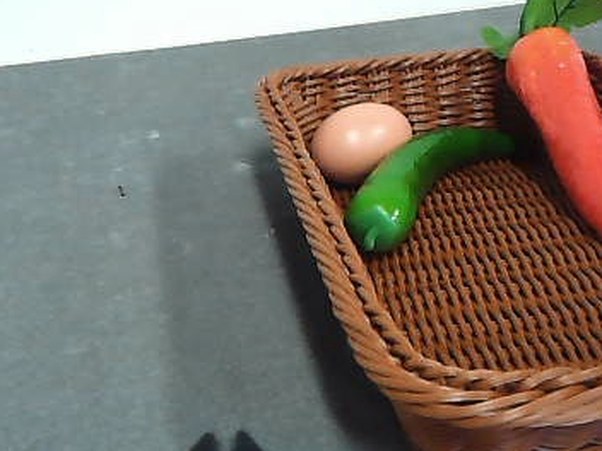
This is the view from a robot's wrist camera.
| closer: the spot at (79, 351) or the green pepper at (416, 181) | the spot at (79, 351) |
| distance between the green pepper at (416, 181) and the spot at (455, 330) | 3.7 inches |
| the spot at (4, 45) depth beyond the egg at (361, 140) | 10.4 inches |
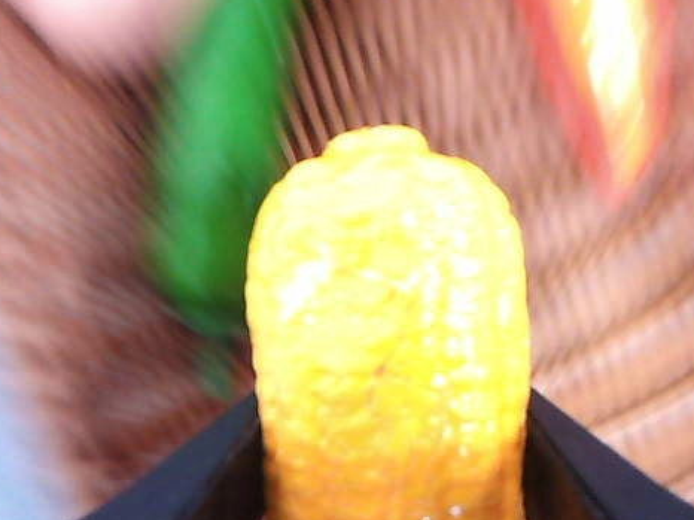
| closer: the spot at (73, 325) or the corn at (392, 361) | the corn at (392, 361) |
| distance between the spot at (370, 467) and the corn at (392, 361) | 0.6 inches |
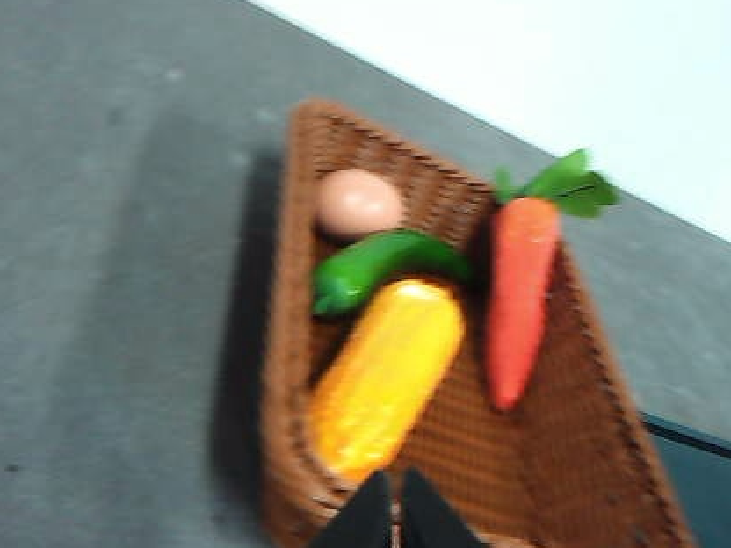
| closer: the carrot at (519, 301) or the corn at (383, 378) | the corn |
| distance between the corn at (383, 378) and the spot at (563, 494) | 4.7 inches |
